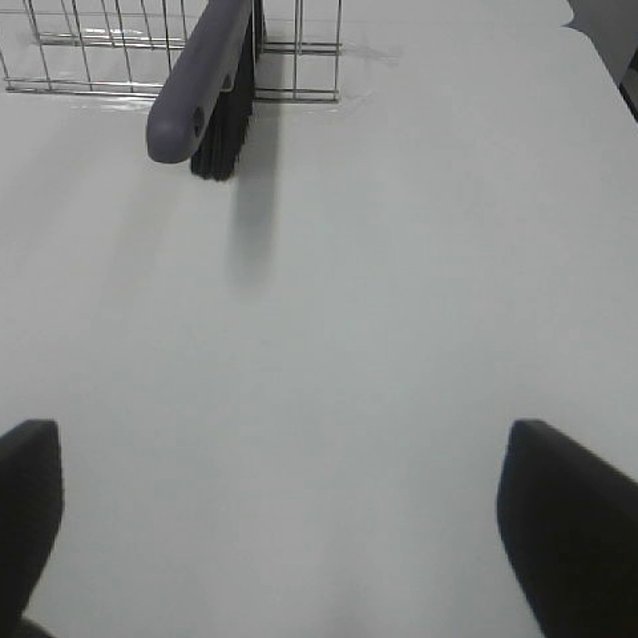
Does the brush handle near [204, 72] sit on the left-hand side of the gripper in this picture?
Yes.
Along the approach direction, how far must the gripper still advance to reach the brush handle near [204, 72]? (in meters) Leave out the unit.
0.316
